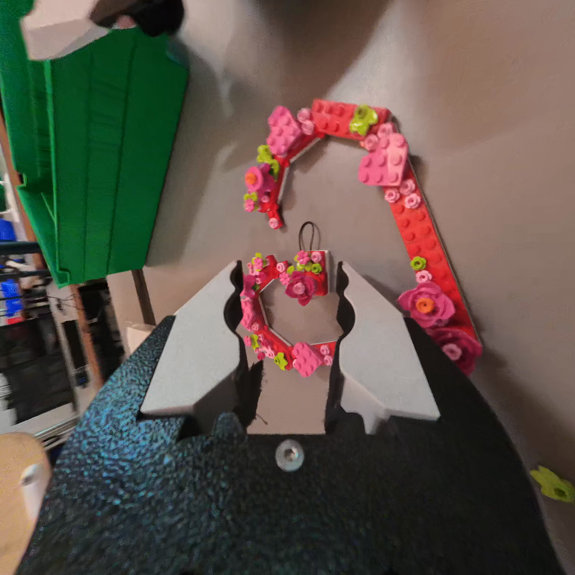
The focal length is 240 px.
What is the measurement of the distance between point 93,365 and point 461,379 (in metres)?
1.683

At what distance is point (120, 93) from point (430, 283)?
278 mm

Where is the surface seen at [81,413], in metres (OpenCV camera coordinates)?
(-1.478, 0.901, 1.727)

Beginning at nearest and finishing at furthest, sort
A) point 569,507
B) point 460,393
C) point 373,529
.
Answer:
point 373,529
point 460,393
point 569,507

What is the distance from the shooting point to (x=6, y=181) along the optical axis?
1214 millimetres

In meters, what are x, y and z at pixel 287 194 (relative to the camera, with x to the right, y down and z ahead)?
(0.000, -0.072, 0.188)

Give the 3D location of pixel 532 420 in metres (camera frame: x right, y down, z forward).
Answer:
(0.123, 0.067, 0.122)

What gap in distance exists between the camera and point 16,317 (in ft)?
9.012

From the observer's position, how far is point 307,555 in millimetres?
38

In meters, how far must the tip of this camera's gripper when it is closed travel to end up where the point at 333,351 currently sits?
0.076

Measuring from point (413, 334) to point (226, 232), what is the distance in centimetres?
20.2

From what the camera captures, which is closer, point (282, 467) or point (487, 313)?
point (282, 467)

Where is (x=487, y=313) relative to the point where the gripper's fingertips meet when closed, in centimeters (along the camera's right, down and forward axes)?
(10.3, 2.9, -2.7)

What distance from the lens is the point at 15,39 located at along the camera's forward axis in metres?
0.267

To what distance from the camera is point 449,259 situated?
0.430 feet

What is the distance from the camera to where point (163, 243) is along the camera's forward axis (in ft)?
1.071

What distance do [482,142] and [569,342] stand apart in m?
0.099

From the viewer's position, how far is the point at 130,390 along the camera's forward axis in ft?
0.215

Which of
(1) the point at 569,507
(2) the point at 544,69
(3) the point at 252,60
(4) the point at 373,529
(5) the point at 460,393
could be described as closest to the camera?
(4) the point at 373,529

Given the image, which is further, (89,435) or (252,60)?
(252,60)

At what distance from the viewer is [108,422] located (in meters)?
0.058

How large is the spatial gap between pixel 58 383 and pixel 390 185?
288.7 centimetres

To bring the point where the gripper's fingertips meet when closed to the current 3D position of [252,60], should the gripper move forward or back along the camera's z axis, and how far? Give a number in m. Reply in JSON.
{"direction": "forward", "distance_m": 0.032}

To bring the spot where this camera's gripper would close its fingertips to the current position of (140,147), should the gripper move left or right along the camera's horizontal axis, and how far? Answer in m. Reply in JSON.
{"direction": "left", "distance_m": 0.149}

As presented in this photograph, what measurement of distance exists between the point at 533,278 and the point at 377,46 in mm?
145

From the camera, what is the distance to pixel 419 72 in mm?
123
